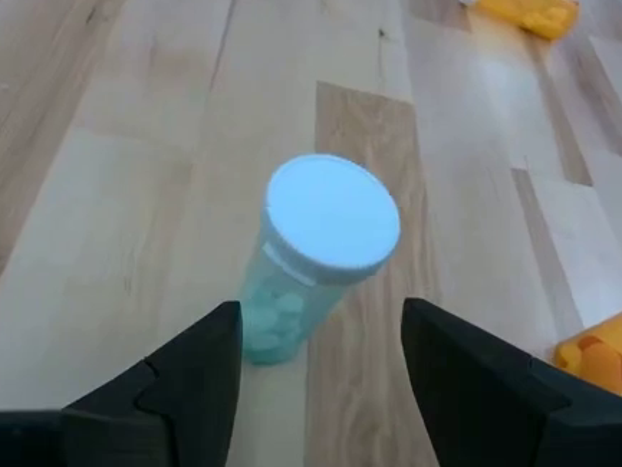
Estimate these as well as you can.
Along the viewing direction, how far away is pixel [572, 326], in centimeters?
About 17 cm.
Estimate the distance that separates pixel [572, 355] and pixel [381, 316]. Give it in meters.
About 0.06 m.
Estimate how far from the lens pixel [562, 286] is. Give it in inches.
About 7 in.
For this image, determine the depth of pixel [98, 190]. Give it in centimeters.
About 14 cm.
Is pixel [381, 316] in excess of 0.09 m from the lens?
Yes.
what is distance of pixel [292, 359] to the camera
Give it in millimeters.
About 133 mm.
